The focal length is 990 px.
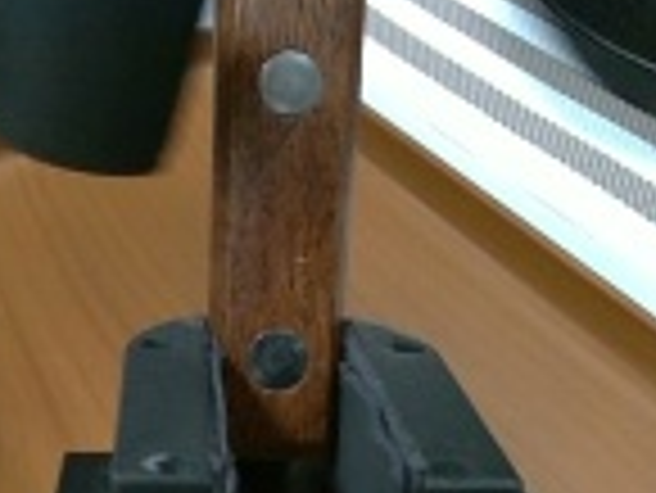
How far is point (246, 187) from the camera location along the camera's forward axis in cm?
8.7

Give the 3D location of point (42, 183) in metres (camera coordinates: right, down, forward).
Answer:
(-0.089, -0.020, 0.300)

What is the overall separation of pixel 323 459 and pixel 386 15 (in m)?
0.278

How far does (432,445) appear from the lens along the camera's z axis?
0.075 m

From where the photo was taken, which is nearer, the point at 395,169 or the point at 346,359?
the point at 346,359

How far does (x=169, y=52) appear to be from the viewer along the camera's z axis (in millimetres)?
80

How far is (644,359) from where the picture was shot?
23.3cm

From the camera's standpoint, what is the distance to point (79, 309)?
26.2cm

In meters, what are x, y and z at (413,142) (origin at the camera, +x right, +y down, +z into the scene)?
(0.022, -0.028, 0.282)

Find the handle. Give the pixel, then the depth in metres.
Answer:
(291, 124), 0.086 metres

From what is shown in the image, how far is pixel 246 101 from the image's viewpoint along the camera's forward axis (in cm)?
8.6

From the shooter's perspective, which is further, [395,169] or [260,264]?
[395,169]

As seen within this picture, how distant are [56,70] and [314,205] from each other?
0.98 inches

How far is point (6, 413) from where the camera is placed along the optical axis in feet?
0.783

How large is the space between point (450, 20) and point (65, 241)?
0.150 metres

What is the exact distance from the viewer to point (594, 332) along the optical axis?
0.789 ft

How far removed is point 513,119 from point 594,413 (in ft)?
0.355

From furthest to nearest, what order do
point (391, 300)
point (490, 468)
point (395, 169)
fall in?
point (395, 169) → point (391, 300) → point (490, 468)
